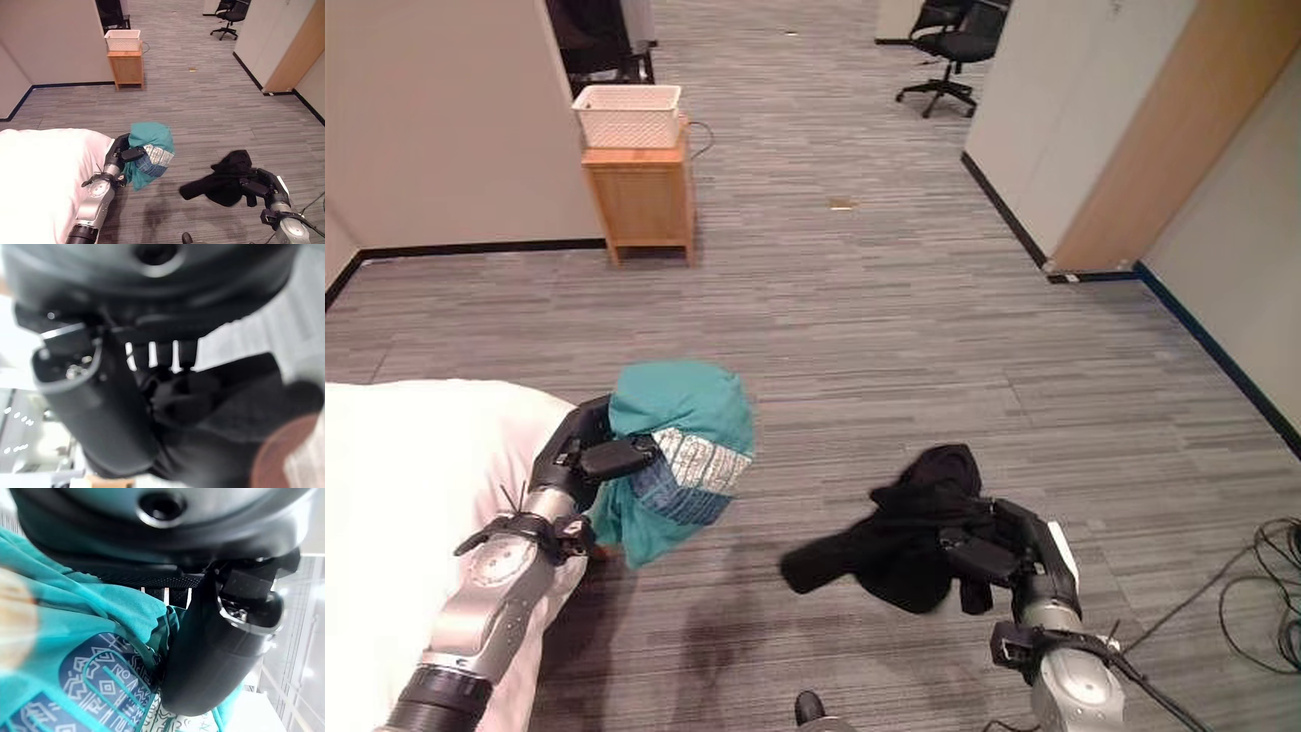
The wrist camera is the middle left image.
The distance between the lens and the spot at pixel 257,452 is 8.4 cm.
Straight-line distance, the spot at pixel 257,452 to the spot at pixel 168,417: 5.3 cm.
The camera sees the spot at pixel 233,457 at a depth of 8.2 cm.
